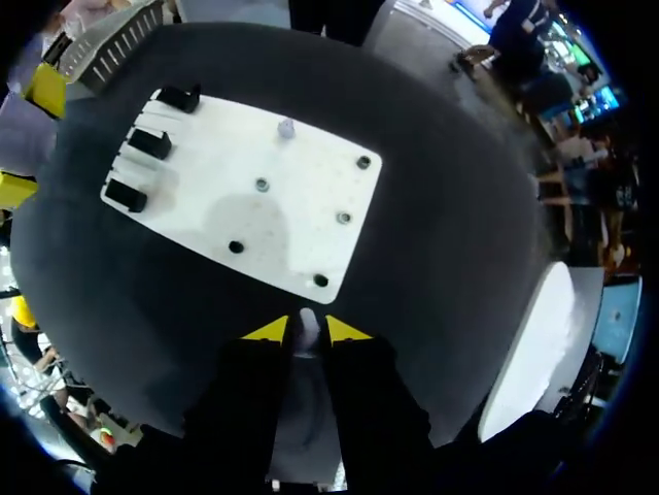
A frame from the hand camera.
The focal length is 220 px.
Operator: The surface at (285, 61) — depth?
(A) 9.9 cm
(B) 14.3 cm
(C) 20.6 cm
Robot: C
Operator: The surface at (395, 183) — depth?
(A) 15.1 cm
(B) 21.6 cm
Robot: B
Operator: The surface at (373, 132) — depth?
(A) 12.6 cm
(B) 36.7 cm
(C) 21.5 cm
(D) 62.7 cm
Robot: C
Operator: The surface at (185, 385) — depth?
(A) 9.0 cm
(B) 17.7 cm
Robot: B
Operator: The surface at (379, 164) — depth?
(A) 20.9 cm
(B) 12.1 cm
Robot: A
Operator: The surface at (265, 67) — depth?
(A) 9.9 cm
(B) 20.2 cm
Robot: B
